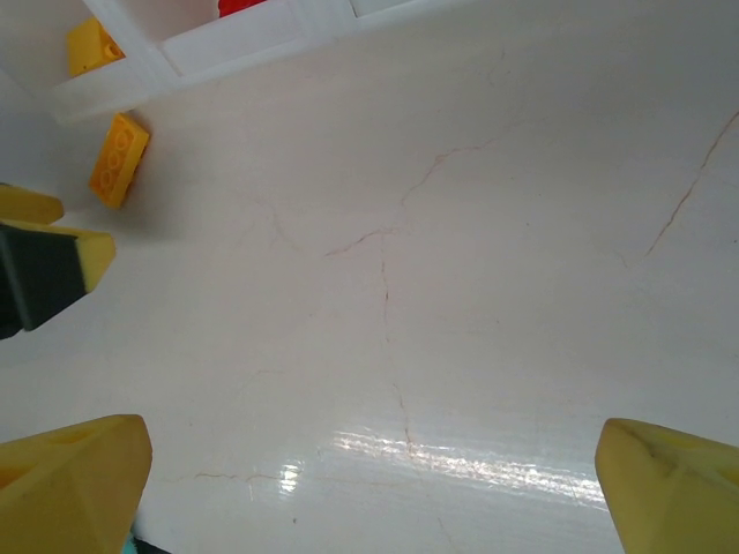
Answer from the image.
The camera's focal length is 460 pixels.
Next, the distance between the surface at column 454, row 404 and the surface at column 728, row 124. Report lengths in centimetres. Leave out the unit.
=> 16.5
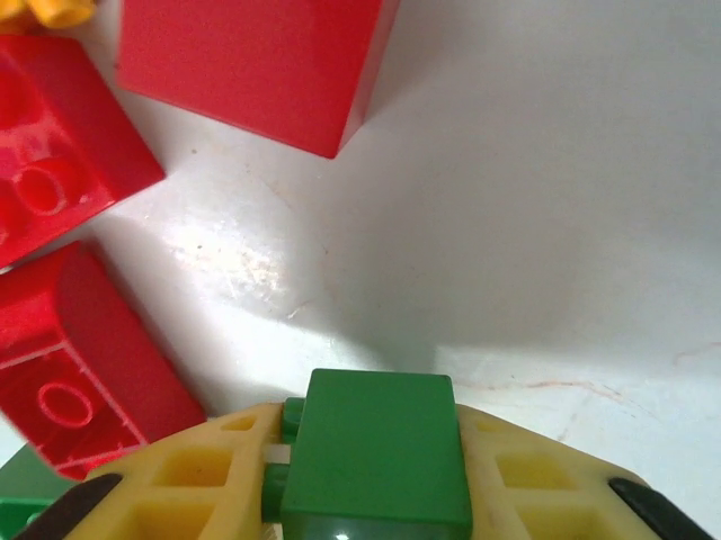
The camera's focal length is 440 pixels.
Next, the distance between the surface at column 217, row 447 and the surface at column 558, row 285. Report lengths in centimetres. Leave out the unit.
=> 7.7
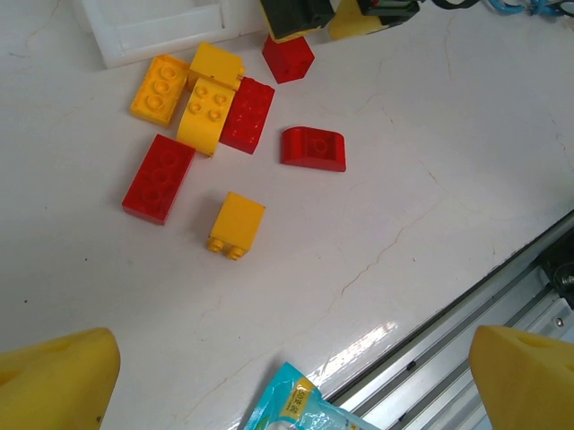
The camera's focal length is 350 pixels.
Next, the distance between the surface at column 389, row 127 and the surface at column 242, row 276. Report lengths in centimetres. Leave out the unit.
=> 22.7
